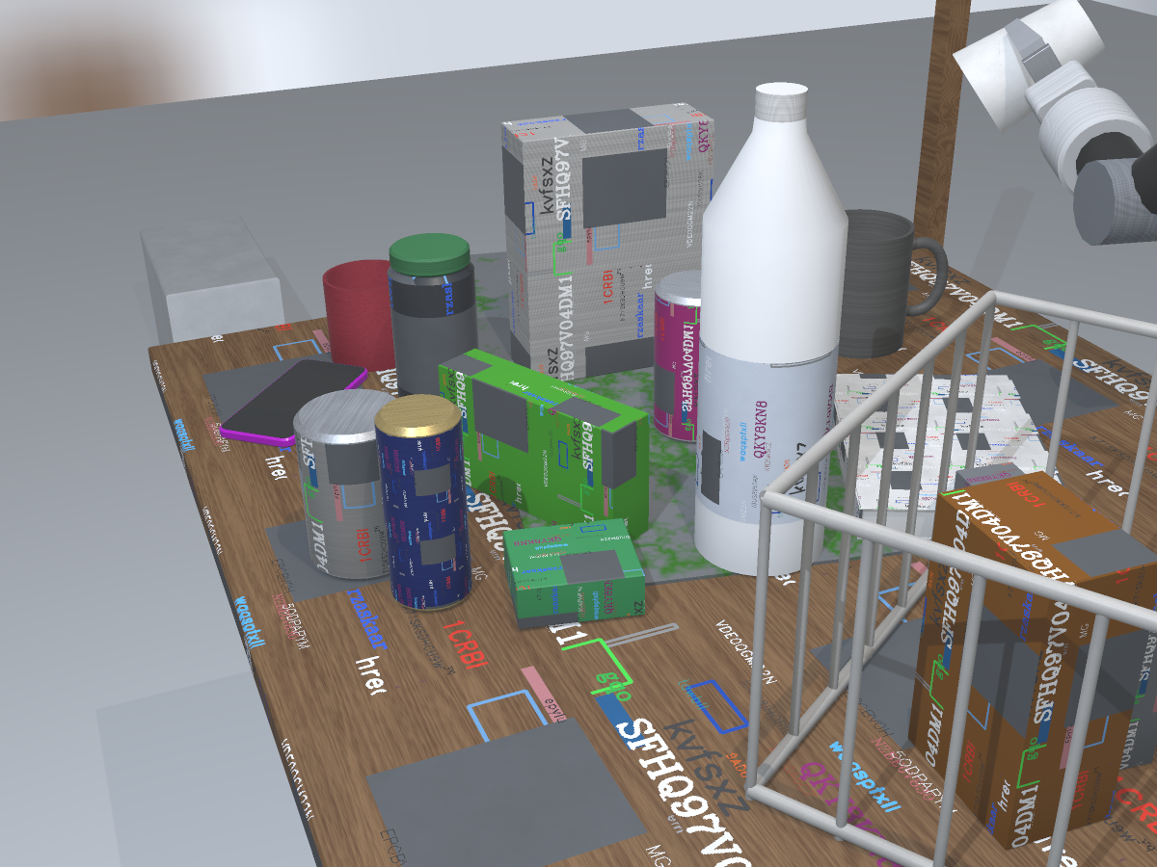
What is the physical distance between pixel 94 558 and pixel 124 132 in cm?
286.9

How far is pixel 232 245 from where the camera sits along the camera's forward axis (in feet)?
9.739

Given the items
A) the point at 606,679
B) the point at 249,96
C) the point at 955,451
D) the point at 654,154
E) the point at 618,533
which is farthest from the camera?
the point at 249,96

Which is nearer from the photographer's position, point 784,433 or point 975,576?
point 975,576

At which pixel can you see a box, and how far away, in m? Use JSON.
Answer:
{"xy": [549, 443], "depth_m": 0.934}

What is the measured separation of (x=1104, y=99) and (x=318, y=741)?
2.445ft

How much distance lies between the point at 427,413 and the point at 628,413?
148 mm

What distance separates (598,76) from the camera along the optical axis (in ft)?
17.921

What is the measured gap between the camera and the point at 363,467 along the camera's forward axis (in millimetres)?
868

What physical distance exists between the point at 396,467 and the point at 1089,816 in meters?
0.430

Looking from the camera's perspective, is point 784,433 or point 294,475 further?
point 294,475

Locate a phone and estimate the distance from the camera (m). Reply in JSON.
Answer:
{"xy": [286, 399], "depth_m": 1.135}

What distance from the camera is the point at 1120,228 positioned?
0.956 m

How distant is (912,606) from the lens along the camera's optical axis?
2.844ft

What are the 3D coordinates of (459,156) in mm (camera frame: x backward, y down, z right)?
(-4524, -917, -394)

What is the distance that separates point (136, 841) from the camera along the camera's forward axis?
1.802 metres

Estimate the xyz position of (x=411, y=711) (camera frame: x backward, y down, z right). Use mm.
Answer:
(-792, 161, -97)

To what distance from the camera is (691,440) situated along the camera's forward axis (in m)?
1.061

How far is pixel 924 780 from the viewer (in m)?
0.734
